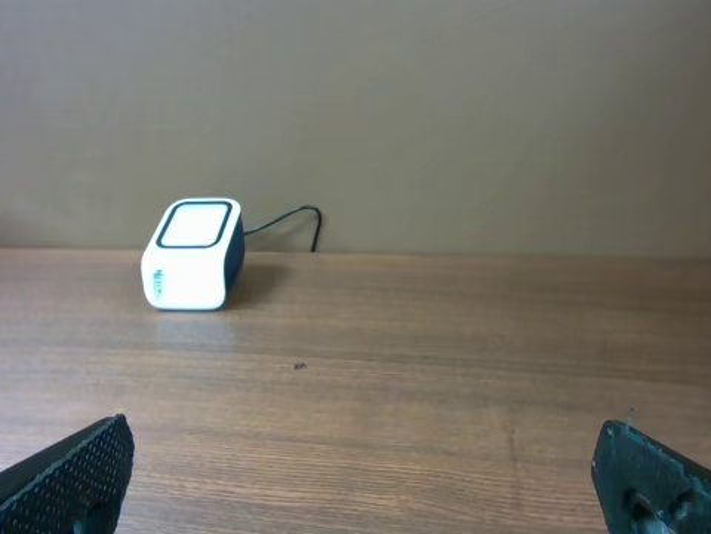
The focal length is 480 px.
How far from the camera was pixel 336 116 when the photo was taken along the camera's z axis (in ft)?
1.868

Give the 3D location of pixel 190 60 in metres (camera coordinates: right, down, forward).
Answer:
(-0.192, -0.241, 0.560)

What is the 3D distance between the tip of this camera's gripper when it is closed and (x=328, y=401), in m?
0.295

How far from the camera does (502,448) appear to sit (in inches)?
13.00

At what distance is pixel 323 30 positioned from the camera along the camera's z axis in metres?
0.528

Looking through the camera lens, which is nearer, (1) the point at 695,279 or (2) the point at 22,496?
(2) the point at 22,496

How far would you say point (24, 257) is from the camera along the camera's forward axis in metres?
0.664

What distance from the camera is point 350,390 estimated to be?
1.282 ft

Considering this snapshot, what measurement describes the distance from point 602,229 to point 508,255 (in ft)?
0.386

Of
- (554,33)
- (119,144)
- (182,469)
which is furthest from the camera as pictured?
(119,144)

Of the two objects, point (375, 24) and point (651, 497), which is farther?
point (375, 24)

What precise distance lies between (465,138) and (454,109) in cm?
3.7

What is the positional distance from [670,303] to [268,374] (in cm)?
41.5

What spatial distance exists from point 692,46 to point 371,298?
0.429 metres

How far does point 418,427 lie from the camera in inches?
13.80

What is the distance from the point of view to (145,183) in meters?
0.637

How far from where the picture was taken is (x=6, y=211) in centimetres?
68.4

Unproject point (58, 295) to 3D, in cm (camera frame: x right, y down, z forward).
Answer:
(-34.4, 3.3, 55.9)

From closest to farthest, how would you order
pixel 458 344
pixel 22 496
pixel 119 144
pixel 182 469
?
1. pixel 22 496
2. pixel 182 469
3. pixel 458 344
4. pixel 119 144

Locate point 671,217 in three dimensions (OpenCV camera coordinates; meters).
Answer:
(0.385, -0.060, 0.574)

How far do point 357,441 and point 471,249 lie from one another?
1.155 feet

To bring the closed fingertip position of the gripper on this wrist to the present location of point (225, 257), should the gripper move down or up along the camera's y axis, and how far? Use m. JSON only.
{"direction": "up", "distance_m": 0.045}

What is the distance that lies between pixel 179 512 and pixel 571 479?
246mm

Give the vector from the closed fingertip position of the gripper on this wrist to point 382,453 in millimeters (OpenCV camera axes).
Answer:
(18, 93, 235)

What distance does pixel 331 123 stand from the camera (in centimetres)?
57.4

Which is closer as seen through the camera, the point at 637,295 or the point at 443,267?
the point at 637,295

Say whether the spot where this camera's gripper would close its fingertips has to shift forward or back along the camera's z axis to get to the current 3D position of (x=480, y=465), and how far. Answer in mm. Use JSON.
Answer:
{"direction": "forward", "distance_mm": 223}
